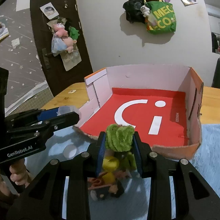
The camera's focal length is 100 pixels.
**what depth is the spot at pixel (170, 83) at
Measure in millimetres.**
265 millimetres

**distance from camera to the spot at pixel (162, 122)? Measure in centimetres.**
22 centimetres

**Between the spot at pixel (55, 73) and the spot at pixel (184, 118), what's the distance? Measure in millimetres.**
1327 millimetres

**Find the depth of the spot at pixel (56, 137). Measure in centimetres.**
28 centimetres

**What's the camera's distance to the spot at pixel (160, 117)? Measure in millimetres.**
237 millimetres

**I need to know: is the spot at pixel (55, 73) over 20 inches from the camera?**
yep

